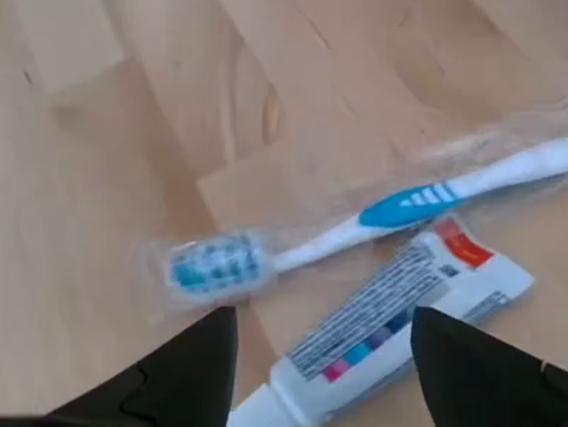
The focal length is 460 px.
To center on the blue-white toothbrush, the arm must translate right.
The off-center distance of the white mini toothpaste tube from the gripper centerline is 2 centimeters to the right.
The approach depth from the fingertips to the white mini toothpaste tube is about 2 centimeters.
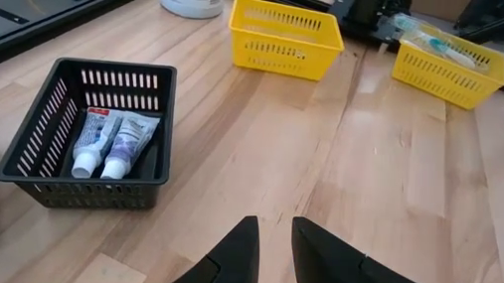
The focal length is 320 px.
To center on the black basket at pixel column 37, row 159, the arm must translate left.
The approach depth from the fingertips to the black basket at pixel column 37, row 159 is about 14 centimeters.
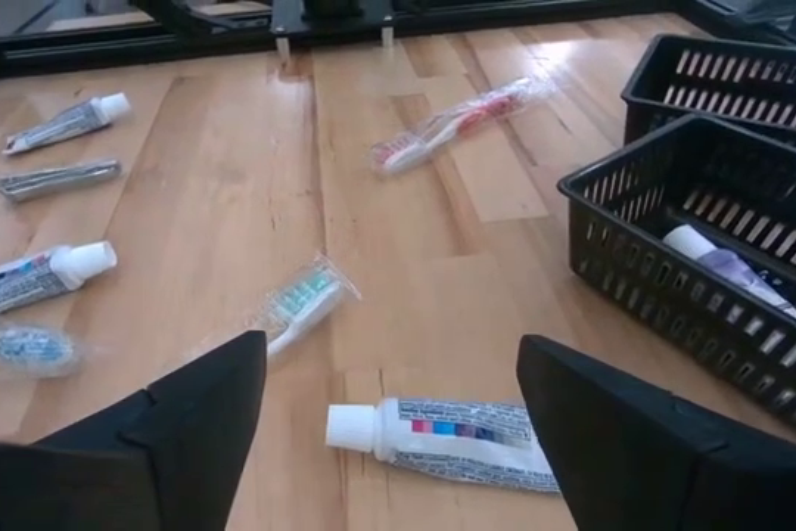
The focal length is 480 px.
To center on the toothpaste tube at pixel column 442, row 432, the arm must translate right.
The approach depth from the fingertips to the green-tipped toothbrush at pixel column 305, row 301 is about 11 centimeters.
